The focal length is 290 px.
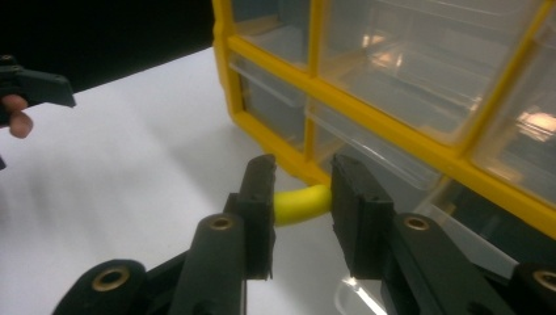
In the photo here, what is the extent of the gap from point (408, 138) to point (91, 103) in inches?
17.50

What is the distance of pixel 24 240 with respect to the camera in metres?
0.27

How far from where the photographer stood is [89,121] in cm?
39.5

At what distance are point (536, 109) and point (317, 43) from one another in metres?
0.14

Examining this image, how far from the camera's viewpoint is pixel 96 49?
0.45 meters

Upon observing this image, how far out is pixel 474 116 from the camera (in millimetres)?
148

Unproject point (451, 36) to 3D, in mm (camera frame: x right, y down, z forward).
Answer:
(88, -61, 143)

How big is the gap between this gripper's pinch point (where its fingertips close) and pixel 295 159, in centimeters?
18.9

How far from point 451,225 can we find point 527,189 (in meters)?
0.04

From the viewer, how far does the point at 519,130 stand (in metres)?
0.14

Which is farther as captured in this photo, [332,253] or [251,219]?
[332,253]

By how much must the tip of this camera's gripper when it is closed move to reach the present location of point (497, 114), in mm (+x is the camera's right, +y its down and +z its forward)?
(99, -27, 26)

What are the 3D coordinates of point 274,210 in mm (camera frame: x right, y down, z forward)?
(-1, 15, 82)

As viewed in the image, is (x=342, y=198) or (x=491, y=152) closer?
(x=342, y=198)

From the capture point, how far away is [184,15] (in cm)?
50.4

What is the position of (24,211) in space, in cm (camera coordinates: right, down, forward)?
(-25.9, 5.6, 28.9)

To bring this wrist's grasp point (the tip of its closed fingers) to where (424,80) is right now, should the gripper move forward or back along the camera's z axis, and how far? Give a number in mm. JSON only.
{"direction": "forward", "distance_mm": 52}

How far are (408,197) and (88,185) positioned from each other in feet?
1.06

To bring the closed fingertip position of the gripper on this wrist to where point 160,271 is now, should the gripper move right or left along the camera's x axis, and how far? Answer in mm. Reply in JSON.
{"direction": "left", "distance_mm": 35}

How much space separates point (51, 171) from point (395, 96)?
1.222 ft

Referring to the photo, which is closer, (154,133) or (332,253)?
(332,253)

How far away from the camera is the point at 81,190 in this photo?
308 millimetres

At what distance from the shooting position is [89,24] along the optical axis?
0.43 m

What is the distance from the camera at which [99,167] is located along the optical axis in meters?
0.33

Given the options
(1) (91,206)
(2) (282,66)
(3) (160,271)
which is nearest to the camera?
(3) (160,271)

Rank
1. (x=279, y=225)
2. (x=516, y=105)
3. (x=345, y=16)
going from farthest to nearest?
(x=345, y=16)
(x=516, y=105)
(x=279, y=225)

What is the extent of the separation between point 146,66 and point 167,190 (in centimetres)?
30.8
